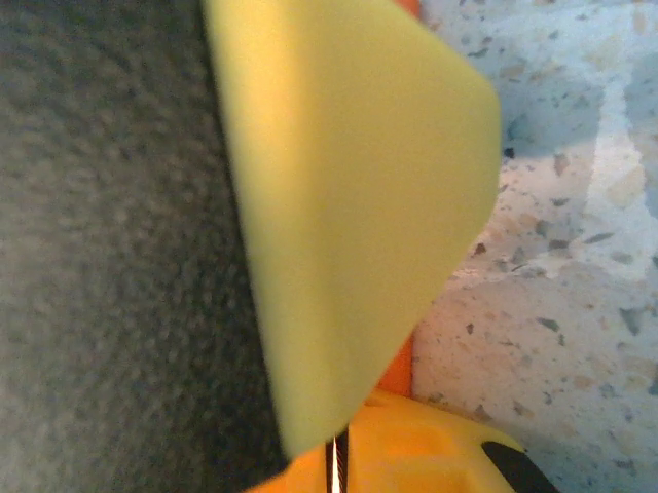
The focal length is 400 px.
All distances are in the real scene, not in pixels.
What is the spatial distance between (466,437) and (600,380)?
0.021 metres

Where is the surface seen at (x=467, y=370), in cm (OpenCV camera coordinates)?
(2.4, 2.1, 7.2)

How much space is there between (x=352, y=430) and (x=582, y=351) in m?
0.038

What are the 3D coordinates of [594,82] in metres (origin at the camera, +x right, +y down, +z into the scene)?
(0.034, -0.022, 0.051)

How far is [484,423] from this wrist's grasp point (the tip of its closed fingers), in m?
0.034

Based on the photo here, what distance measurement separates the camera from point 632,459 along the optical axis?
0.057 metres

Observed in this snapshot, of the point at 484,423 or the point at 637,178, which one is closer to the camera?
the point at 637,178

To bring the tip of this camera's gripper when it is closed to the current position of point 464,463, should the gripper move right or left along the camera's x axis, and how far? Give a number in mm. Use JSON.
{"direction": "right", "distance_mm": 18}

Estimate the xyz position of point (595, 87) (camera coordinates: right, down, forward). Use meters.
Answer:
(0.034, -0.021, 0.051)

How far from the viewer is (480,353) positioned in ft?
0.227

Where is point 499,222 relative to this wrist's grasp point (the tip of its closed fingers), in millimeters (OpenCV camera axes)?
(25, -39, -30)

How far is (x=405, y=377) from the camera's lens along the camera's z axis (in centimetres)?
8.0

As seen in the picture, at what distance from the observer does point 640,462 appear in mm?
57

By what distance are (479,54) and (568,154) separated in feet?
0.065

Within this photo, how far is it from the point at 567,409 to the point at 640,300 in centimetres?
2.1

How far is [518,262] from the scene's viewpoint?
0.062 meters

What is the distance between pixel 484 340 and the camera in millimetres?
68

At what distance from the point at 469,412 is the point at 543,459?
0.52 inches

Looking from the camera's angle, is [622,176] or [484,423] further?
[484,423]

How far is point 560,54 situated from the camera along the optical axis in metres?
0.053

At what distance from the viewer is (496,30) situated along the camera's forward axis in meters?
0.057

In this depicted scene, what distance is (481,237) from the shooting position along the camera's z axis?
0.213ft

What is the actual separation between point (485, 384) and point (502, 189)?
0.034m
